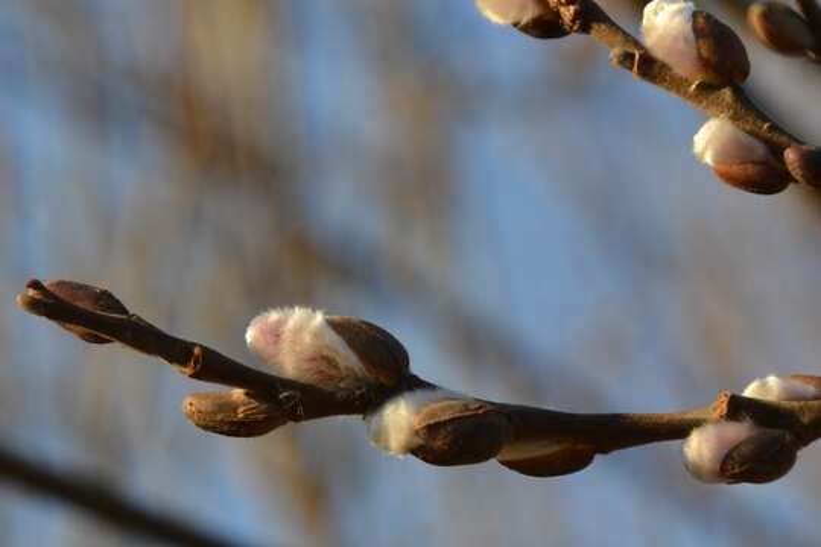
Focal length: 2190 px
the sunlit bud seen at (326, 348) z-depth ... 0.173 m
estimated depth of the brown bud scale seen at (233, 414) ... 0.171 m
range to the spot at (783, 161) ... 0.189 m
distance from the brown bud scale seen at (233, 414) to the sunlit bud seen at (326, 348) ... 0.009 m
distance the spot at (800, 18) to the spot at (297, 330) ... 0.057 m
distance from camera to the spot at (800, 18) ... 0.200 m
